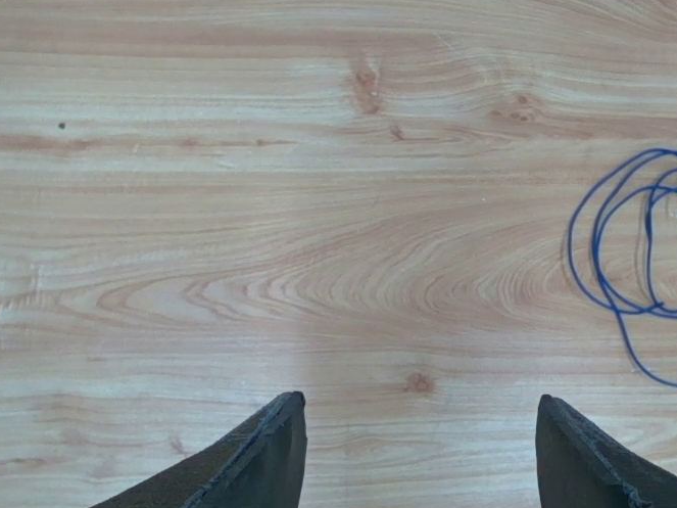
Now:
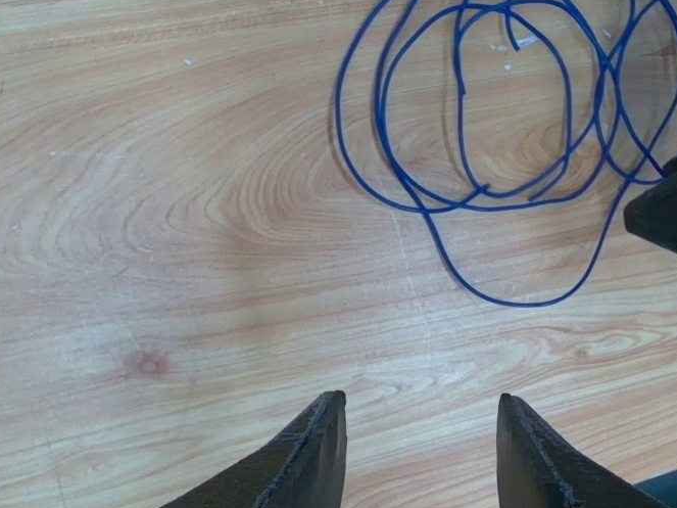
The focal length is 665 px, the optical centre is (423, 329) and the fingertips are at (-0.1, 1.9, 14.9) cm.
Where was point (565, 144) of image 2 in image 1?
out of view
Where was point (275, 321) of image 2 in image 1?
[508, 371]
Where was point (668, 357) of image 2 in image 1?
out of view
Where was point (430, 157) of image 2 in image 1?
[624, 278]
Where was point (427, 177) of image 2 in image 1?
[622, 290]
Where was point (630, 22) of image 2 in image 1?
out of view
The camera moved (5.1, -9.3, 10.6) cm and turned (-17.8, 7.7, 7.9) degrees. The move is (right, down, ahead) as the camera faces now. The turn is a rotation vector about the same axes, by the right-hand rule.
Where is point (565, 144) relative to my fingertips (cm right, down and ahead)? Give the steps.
Same point in image 1: out of view, so can't triangulate
Depth by eye ≈ 28.5 cm
Right of the camera = (x - centre x) * depth / focal length = (565 - 423) * 28.5 / 665 = 6.1 cm
Down from the camera = (y - centre y) * depth / focal length = (144 - 329) * 28.5 / 665 = -7.9 cm
Offset = (right, down, depth) - fingertips = (6.1, -7.9, 28.5) - (-0.1, 1.9, 14.9) = (6.2, -9.8, 13.6) cm
Between the fingers? no
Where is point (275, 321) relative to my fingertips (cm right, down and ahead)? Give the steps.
Same point in image 1: (508, 371)
Lens distortion: small
Corrected for the turn = (508, 371) rotated by (17.8, -7.7, -7.9) degrees = (409, 155)
Parallax in y = 155 - 321 = -166 px
Pixels from centre = 155 - 329 = -174 px
Depth = (focal length * move down - pixels from centre * move ahead) / parallax = (665 * (-9.3) - (-174) * 10.6) / (-166) = (-6184.5 - (-1844.4)) / (-166) = -4340.1 / (-166) = 26.1 cm
Right of the camera = (x - centre x) * depth / focal length = (275 - 423) * 26.1 / 665 = -5.8 cm
Down from the camera = (y - centre y) * depth / focal length = (321 - 329) * 26.1 / 665 = -0.3 cm
Offset = (right, down, depth) - fingertips = (-5.8, -0.3, 26.1) - (-0.1, 1.9, 14.9) = (-5.7, -2.2, 11.2) cm
Between the fingers? no
